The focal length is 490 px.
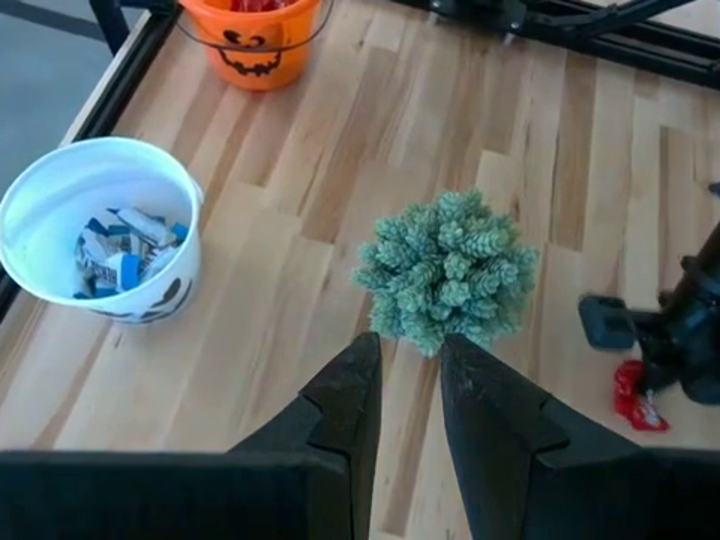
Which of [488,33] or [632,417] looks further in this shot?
[488,33]

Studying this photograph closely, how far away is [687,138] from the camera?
0.616 metres

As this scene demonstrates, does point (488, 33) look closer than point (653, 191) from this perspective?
No

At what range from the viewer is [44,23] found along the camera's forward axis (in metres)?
1.698

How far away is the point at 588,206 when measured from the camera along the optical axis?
563mm

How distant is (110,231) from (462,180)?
1.227ft

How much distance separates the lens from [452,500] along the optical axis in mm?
428

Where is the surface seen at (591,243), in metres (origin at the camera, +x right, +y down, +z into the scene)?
(0.262, -0.030, 0.543)

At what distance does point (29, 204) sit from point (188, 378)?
0.644ft

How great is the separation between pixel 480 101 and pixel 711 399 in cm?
41.6

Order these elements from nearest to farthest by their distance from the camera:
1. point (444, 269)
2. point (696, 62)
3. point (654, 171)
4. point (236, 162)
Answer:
point (444, 269), point (236, 162), point (654, 171), point (696, 62)

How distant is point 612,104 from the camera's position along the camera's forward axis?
628 mm

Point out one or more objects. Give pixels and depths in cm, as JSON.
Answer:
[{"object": "white bucket", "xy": [98, 225], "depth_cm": 45.6}]

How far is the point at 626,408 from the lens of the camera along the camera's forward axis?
464mm

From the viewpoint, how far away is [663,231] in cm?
55.7

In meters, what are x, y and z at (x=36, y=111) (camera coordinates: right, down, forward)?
(-1.025, -0.502, 1.551)

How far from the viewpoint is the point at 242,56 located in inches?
20.09

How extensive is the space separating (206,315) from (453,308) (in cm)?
24.2
